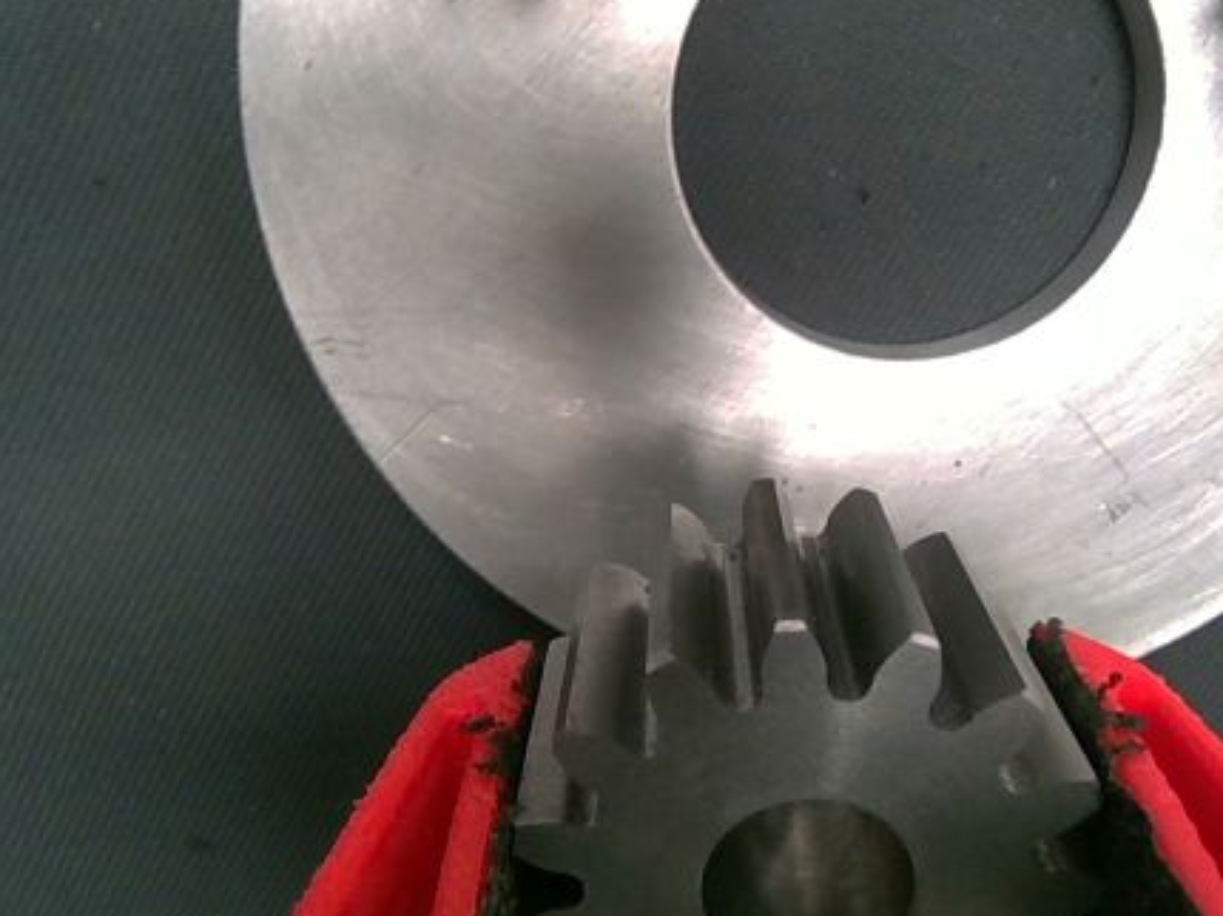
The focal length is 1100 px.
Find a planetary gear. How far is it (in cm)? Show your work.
Pixel: (809, 780)
Opposite edges: (523, 780), (1089, 773)
Size in pixels = sqrt((1089 - 523)^2 + (780 - 773)^2) = 566 px
Actual size ≈ 3.9 cm
Depth = focal length * actual size / size in pixels = 1100 * 3.9 / 566 = 7.6 cm
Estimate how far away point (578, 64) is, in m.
0.111
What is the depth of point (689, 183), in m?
0.119
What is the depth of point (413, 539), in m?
0.129
